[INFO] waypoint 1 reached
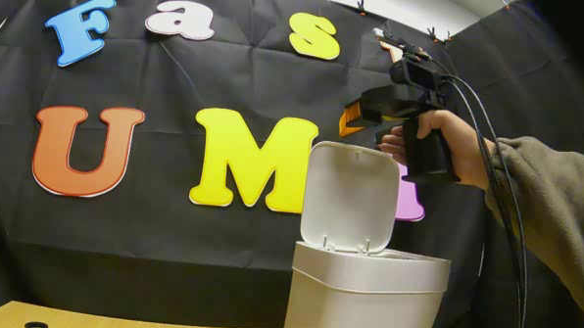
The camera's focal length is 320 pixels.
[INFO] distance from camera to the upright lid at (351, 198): 54.1 centimeters
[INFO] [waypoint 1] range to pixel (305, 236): 52.2 centimeters
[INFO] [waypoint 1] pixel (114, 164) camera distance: 69.5 centimeters
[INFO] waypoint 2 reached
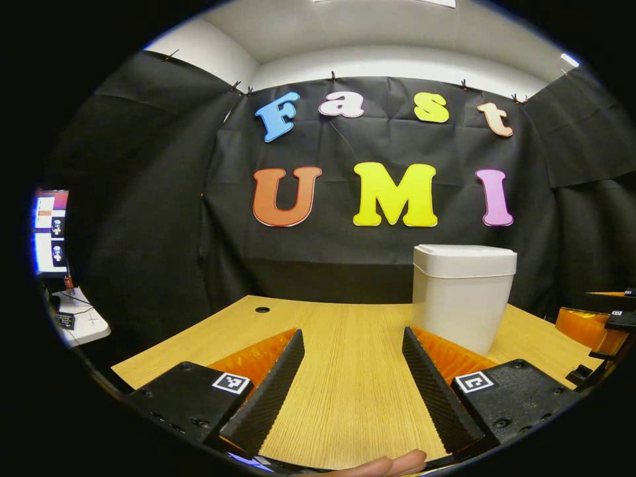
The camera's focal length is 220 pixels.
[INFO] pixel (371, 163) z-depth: 83.1 centimeters
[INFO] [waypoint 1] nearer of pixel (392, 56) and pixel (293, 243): pixel (293, 243)
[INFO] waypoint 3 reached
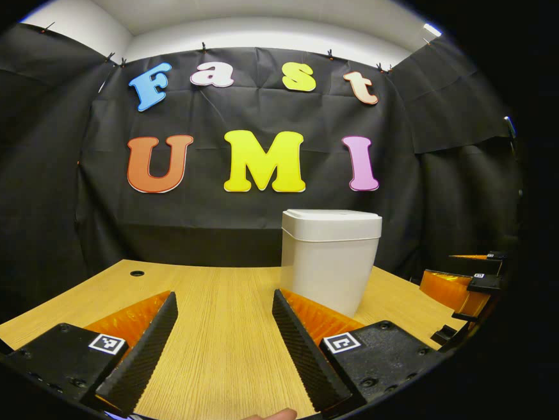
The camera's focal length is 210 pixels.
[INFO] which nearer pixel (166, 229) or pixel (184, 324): pixel (184, 324)
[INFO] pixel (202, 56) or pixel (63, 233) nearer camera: pixel (63, 233)
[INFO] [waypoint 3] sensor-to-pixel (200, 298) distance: 47.8 centimeters
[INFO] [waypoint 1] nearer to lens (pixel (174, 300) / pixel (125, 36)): pixel (174, 300)
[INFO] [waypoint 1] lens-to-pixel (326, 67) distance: 110.7 centimeters
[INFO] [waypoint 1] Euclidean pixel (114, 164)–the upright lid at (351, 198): 56.9 centimeters
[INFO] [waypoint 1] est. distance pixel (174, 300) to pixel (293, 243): 35.2 centimeters
